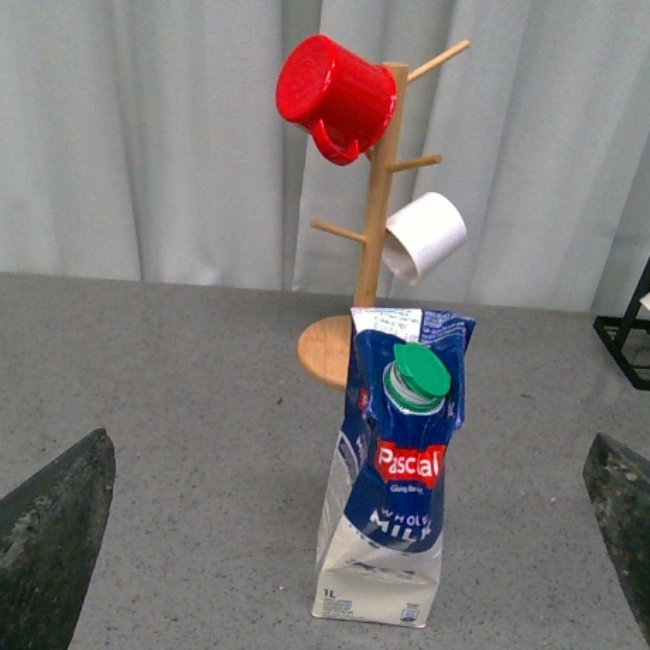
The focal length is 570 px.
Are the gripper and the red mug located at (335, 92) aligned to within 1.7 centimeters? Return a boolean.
False
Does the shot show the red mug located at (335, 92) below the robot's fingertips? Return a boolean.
False.
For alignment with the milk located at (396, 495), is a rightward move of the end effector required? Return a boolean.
True
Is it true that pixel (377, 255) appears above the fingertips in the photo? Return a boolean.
True.
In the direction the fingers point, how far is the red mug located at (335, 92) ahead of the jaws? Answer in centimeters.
About 36.9 centimeters.
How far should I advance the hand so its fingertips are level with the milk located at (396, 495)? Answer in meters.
About 0.118 meters.
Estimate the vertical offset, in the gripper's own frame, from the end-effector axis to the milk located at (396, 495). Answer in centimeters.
12.8 centimeters down.
